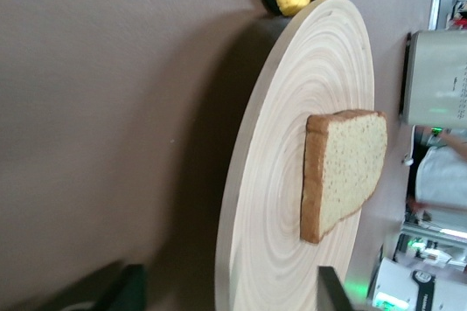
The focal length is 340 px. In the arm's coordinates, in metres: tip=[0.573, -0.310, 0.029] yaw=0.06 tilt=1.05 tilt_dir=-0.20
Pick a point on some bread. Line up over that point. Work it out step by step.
Bread: pixel (346, 141)
Spot straight below the gripper: (176, 255)
Offset right in the picture ≈ 0.186 m
Offset up in the picture ≈ 0.020 m
Picture right, in the arm's axes = (cos(yaw), sin(yaw)) = (cos(0.06), sin(0.06)) = (0.998, 0.060)
Picture up, in the arm's axes = (-sin(yaw), cos(yaw)) = (-0.060, 0.998)
Move = offset right * picture right + offset up * picture up = 0.186 * (0.998, 0.060) + 0.020 * (-0.060, 0.998) = (0.184, 0.031) m
New position = tip + move = (0.573, -0.310) + (0.184, 0.031) = (0.757, -0.279) m
Distance to move = sqrt(0.184^2 + 0.031^2) = 0.187 m
Lined up to begin with (within 0.02 m)? 0.187 >= 0.02, so no
